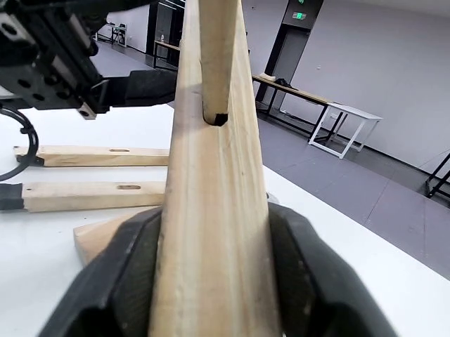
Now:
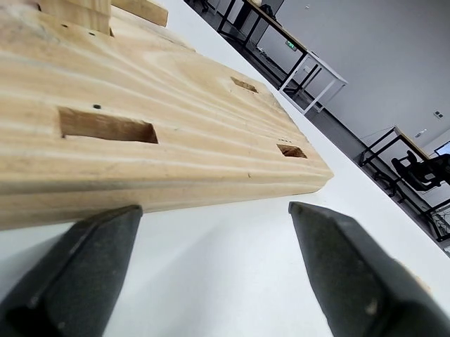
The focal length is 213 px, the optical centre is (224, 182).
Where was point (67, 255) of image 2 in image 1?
on the gripper
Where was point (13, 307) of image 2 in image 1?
on the gripper
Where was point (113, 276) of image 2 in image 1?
on the gripper
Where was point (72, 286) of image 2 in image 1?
on the gripper
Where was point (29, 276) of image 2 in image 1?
on the gripper
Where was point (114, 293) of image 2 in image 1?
on the gripper
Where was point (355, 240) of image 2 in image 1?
on the gripper
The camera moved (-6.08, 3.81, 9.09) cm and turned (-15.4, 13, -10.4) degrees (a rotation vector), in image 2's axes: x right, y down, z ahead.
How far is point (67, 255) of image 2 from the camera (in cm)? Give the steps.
Match in image 1: it moves with the camera, so can't triangulate
Depth by eye ~ 5.5 cm
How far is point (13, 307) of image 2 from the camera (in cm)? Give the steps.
Match in image 1: it moves with the camera, so can't triangulate
Depth by eye ~ 4.3 cm
